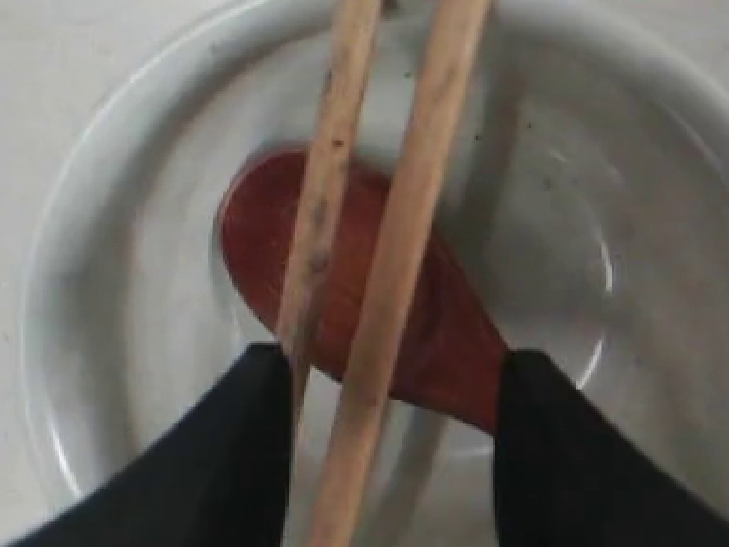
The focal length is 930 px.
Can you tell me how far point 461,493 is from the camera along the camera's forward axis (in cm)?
19.8

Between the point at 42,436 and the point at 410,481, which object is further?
the point at 410,481

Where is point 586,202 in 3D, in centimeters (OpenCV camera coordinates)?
(4.3, -1.4, 17.8)

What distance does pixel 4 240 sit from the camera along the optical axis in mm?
209

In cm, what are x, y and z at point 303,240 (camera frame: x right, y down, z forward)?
(-0.9, -0.5, 13.4)

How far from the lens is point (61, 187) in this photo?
14.5cm

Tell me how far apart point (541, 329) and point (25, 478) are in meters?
0.127

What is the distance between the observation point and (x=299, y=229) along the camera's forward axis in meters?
0.135

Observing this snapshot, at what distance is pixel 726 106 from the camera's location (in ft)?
0.410

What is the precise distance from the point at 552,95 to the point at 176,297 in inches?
3.22

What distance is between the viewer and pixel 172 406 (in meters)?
0.181

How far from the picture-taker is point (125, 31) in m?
0.190

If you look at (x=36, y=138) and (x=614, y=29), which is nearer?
(x=614, y=29)

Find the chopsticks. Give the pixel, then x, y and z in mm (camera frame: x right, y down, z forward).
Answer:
(431, 123), at (9, -21, 128)

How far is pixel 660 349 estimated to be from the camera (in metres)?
0.178

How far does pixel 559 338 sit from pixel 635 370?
0.61 inches

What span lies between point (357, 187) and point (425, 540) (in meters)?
0.076

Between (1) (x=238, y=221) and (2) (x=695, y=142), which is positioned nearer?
(2) (x=695, y=142)
